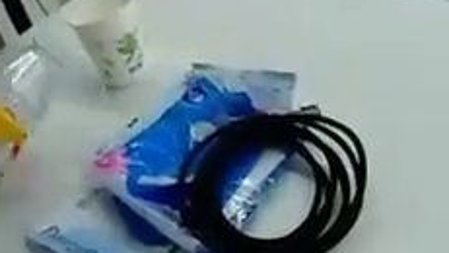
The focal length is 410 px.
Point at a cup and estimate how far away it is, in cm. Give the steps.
Pixel: (109, 24)
Endpoints: (88, 52), (137, 20)
Apparent span = sqrt((137 - 88)**2 + (52 - 20)**2) = 59 px
True span ~ 5.4 cm
Distance from the camera = focal length * true span / apparent span = 410 * 5.4 / 59 = 37.5 cm
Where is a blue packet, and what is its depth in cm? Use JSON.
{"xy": [156, 141], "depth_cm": 30.0}
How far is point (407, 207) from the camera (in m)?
0.236
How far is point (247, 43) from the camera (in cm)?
41.4
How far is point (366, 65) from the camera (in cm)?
34.9
